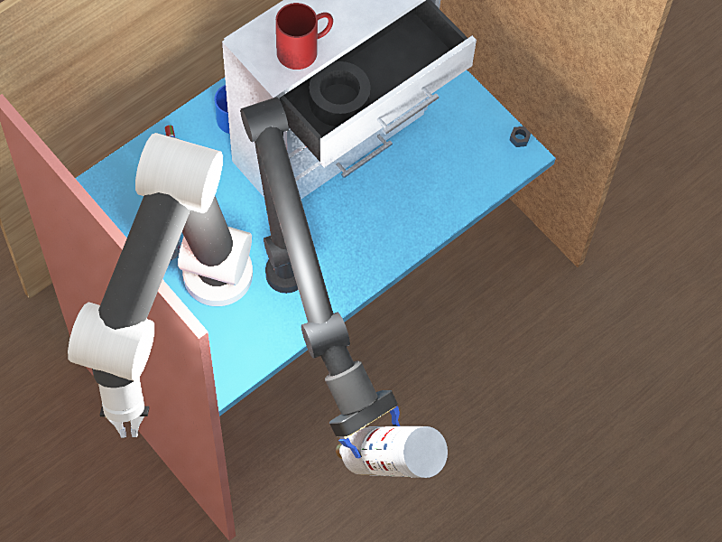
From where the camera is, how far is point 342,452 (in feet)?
9.910

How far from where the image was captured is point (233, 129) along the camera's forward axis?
10.958 ft

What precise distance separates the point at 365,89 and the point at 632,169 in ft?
4.922

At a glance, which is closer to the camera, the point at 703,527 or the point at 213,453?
the point at 213,453

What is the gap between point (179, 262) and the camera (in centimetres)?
323.3

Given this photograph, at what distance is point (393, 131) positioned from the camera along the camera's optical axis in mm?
3485

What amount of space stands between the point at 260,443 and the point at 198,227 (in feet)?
3.989

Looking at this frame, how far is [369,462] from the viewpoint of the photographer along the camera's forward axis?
293.7 cm

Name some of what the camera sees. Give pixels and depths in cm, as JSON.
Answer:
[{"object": "mug", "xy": [299, 34], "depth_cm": 307.7}]

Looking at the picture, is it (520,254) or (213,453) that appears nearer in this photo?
(213,453)

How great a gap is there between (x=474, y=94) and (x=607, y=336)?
0.924 meters

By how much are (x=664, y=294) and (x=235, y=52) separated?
164.0 centimetres

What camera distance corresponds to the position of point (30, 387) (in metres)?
4.099

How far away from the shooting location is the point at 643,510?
4005 millimetres

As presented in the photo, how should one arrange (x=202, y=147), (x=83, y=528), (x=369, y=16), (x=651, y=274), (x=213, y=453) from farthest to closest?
1. (x=651, y=274)
2. (x=83, y=528)
3. (x=213, y=453)
4. (x=369, y=16)
5. (x=202, y=147)

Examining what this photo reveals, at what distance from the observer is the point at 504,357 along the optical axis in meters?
4.171

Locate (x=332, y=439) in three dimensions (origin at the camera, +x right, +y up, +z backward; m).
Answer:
(-0.070, -0.415, -4.062)

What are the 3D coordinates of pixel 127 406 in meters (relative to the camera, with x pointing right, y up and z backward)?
(-0.408, -0.237, -2.882)
